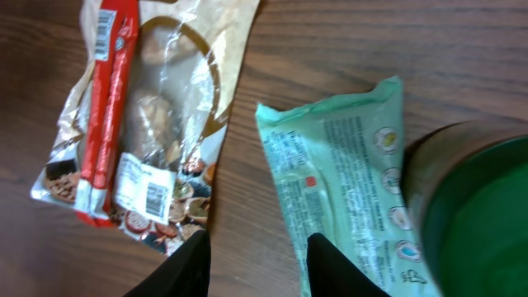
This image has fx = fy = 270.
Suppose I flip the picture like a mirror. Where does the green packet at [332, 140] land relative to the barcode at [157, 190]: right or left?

left

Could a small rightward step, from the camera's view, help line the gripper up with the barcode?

no

